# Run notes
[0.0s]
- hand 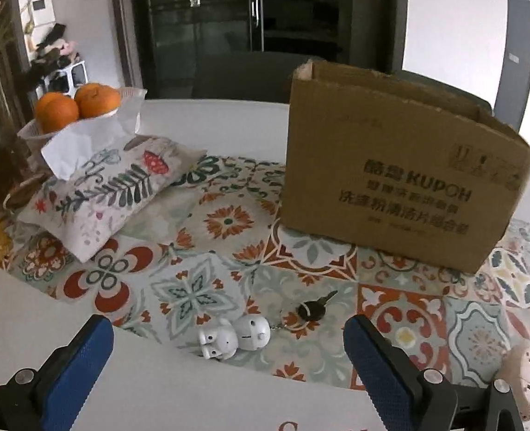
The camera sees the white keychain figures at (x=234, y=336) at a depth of 17.9 cm.
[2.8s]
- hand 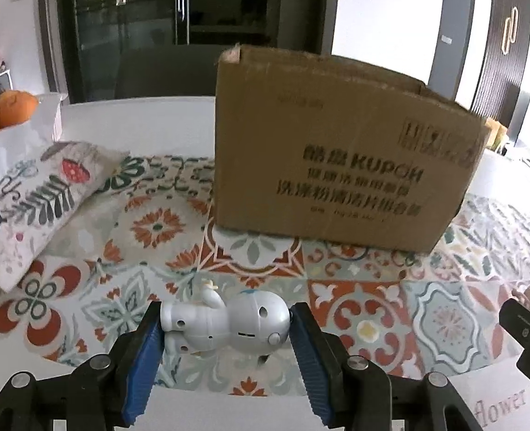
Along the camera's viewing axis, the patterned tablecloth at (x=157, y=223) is 26.5 cm out.
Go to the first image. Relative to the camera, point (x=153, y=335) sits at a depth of 19.5 cm.
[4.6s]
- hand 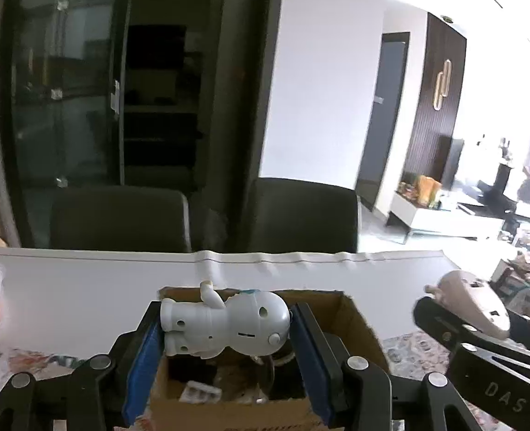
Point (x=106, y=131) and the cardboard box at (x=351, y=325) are 142.4 cm apart.
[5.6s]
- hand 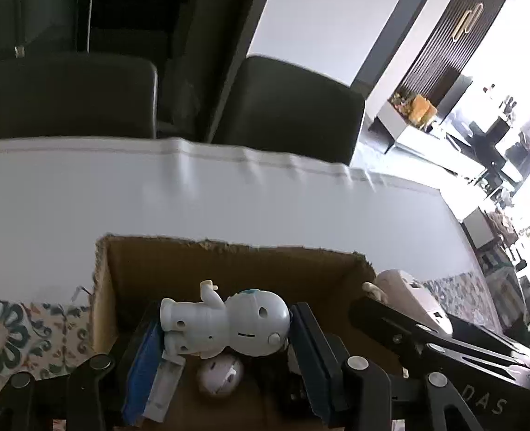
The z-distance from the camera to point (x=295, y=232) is 45.1 cm.
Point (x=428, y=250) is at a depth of 58.1 cm.
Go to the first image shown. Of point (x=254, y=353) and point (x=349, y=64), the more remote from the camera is point (x=349, y=64).
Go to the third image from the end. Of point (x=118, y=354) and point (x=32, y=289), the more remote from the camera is point (x=32, y=289).
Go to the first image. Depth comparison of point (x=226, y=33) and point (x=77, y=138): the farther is point (x=226, y=33).
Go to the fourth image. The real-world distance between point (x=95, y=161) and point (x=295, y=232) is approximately 34.1 cm.
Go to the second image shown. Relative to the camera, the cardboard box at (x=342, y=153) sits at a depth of 20.6 cm.
